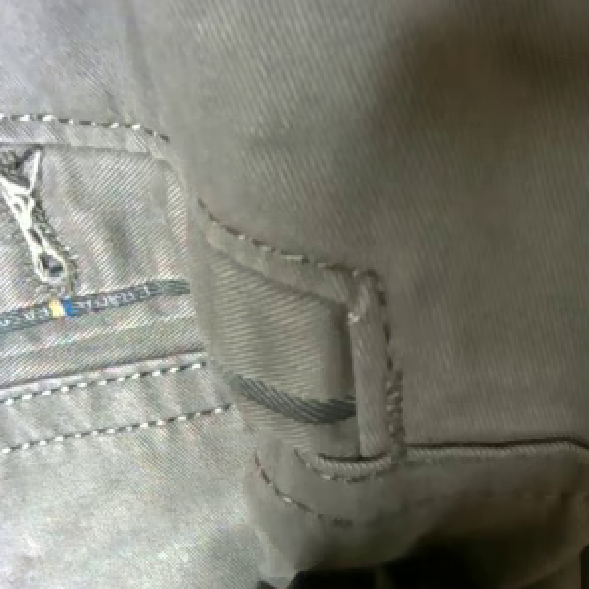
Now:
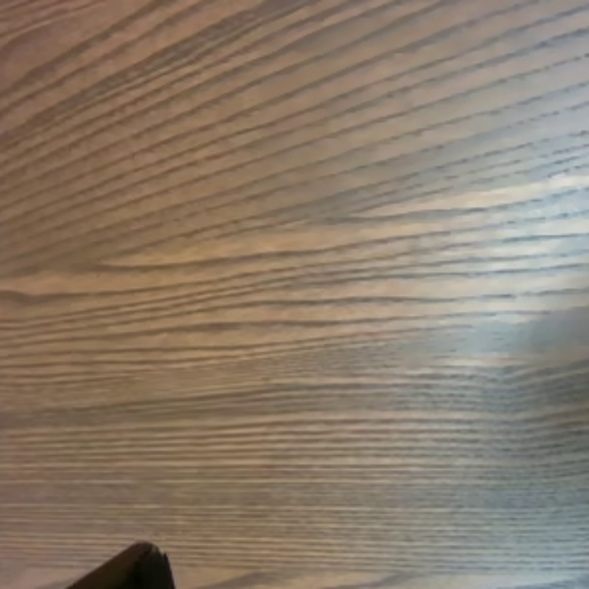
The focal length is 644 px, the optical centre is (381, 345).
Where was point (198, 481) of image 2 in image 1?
out of view
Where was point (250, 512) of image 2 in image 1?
out of view
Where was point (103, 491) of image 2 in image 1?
out of view
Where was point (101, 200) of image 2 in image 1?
out of view
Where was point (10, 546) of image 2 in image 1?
out of view
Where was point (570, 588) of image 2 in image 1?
out of view
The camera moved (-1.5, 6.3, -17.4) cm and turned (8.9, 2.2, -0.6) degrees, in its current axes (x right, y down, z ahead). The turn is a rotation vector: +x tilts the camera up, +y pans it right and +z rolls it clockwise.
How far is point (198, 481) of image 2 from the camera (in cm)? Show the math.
Match in image 1: out of view, so can't triangulate
Estimated depth ≈ 32.2 cm
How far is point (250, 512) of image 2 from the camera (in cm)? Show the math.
Match in image 1: out of view, so can't triangulate
Estimated depth ≈ 31.4 cm
